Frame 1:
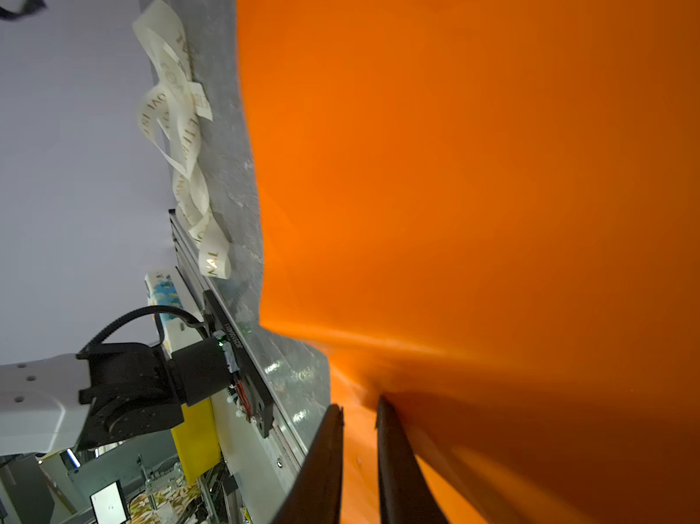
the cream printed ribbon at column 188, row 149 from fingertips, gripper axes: Left 16 centimetres / up 4 centimetres / forward 23 centimetres
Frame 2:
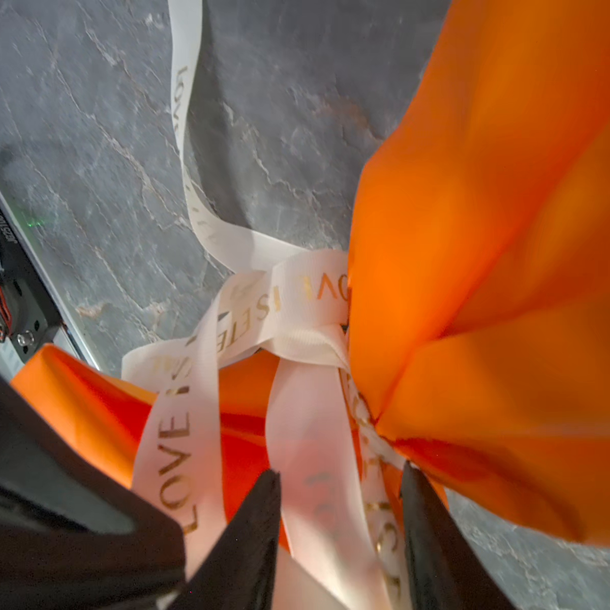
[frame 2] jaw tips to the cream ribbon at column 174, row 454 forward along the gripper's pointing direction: 1 centimetre
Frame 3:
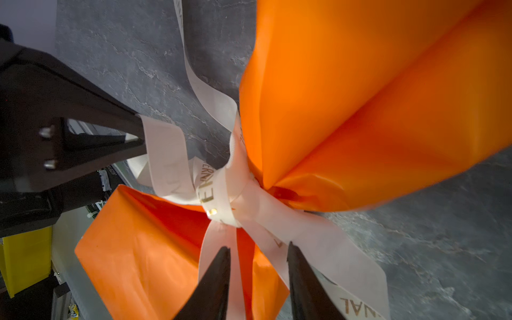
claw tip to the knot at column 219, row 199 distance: 3 centimetres
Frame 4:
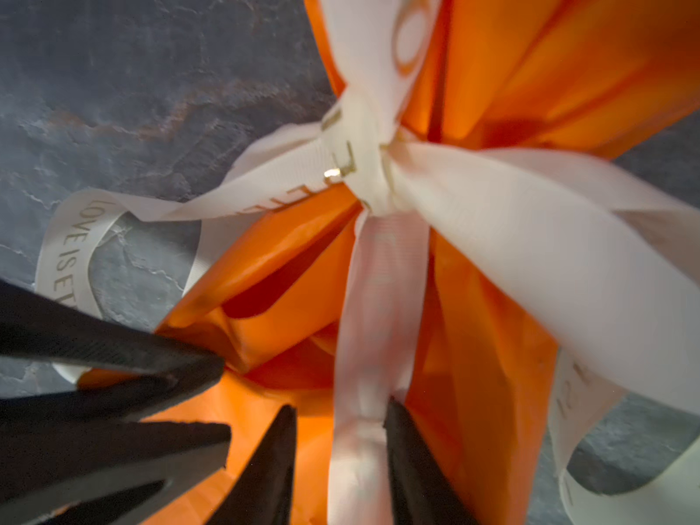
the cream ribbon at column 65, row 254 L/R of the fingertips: Left
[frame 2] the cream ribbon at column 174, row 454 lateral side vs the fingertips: Left
